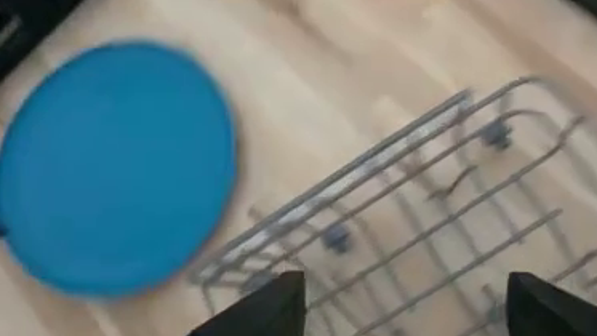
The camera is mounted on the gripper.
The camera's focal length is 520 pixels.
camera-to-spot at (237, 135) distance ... 0.519 meters.
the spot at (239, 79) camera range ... 0.534 meters.
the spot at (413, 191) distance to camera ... 0.458 meters.
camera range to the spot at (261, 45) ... 0.538 meters.
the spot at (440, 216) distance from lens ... 0.445 meters.
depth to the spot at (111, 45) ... 0.568 meters.
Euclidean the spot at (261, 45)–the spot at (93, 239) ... 0.252 meters.
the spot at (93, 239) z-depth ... 0.525 meters.
